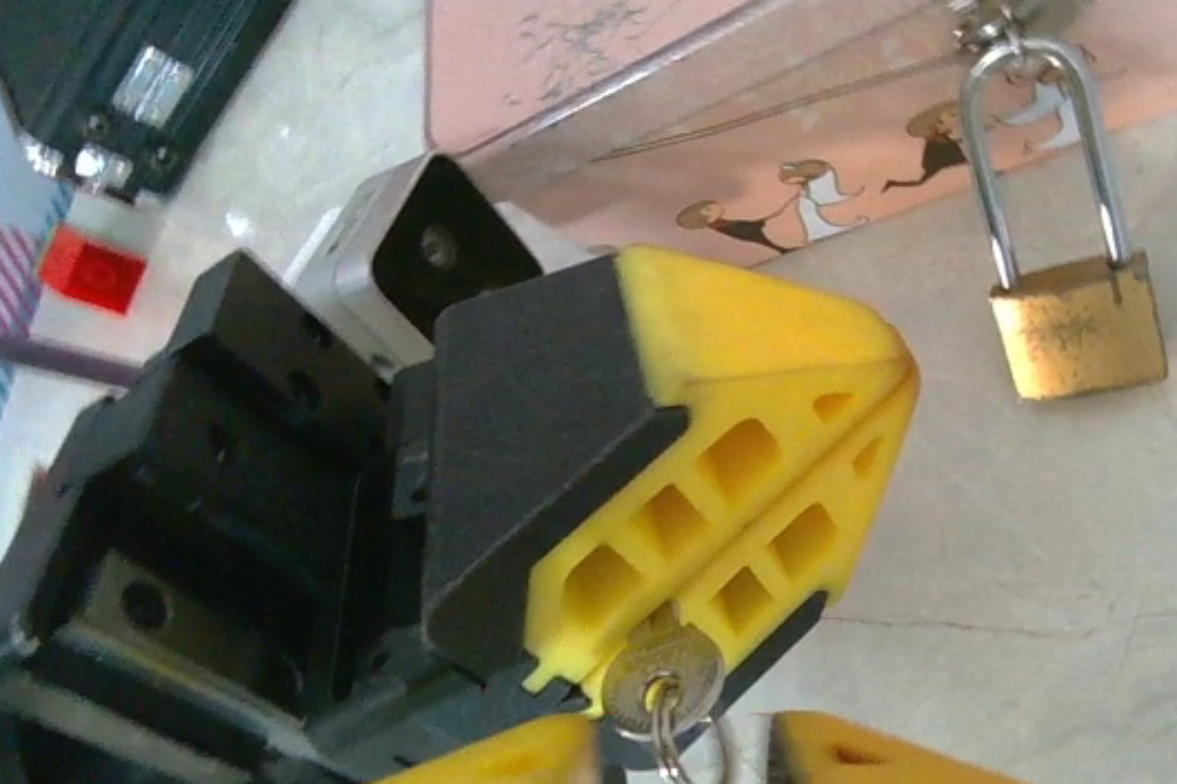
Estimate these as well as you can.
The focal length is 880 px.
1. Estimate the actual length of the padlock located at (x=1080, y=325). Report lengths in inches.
2.8 in
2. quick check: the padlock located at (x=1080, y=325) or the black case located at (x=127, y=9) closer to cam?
the padlock
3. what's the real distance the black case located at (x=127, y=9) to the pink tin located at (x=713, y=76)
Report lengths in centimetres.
35.3 cm
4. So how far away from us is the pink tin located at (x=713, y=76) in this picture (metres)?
0.167 m
